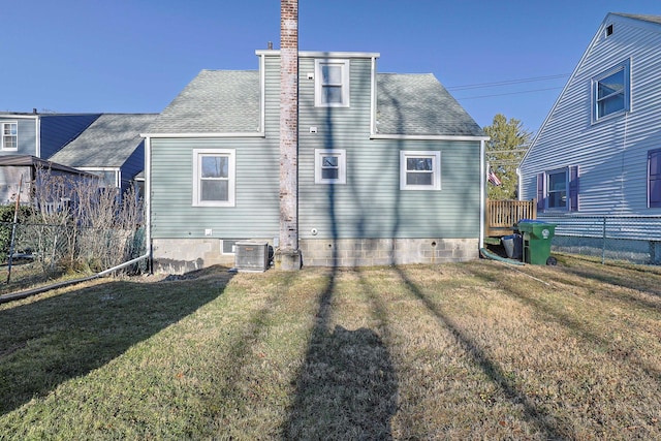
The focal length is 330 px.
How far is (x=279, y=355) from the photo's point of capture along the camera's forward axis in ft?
10.4

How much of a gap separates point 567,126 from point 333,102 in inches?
363

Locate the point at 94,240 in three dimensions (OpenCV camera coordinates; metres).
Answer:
(-5.25, 0.44, 7.30)

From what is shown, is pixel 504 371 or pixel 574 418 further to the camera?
pixel 504 371

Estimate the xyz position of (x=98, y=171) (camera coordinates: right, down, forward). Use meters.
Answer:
(-11.44, -2.39, 16.17)

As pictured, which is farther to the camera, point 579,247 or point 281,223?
point 579,247

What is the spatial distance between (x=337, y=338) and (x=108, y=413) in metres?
2.10

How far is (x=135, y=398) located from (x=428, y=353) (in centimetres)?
251

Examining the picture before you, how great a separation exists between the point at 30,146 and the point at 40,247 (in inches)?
565

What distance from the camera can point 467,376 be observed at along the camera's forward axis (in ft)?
9.07

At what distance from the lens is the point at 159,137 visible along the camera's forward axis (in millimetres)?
8781

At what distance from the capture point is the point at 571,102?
11.9 meters

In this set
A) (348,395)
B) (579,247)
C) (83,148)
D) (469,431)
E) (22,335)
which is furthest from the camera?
(83,148)

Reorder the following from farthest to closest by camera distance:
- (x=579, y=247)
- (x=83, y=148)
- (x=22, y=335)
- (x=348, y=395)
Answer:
1. (x=83, y=148)
2. (x=579, y=247)
3. (x=22, y=335)
4. (x=348, y=395)

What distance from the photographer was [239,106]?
9.80 metres

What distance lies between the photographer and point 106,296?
5.39 metres

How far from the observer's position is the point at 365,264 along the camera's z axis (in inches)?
356

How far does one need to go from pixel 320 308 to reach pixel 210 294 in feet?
6.82

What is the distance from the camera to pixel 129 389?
2.54m

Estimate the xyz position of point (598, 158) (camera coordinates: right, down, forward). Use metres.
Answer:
(8.72, -2.02, 10.66)

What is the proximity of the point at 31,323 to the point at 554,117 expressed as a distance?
16194 mm

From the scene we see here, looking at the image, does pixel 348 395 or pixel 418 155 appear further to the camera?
pixel 418 155

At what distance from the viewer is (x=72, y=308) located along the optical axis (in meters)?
4.71
